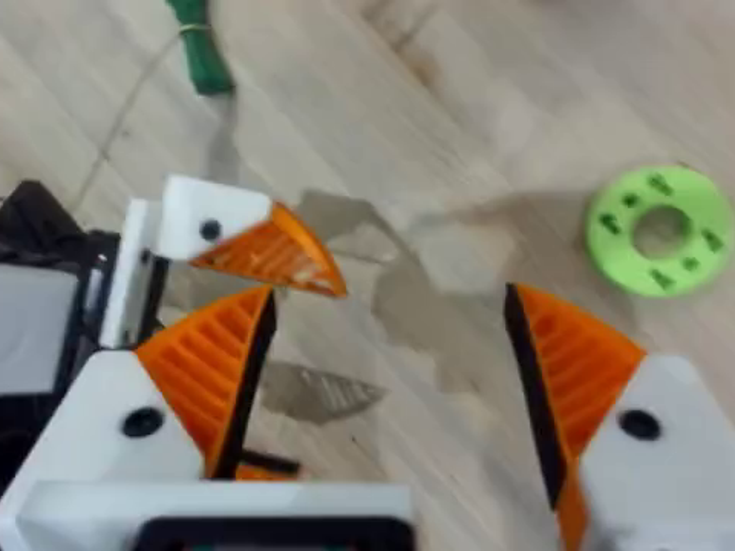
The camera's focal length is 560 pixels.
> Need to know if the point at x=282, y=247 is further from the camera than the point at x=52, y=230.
No
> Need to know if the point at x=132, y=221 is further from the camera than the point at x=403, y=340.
No
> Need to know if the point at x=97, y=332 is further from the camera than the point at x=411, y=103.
No
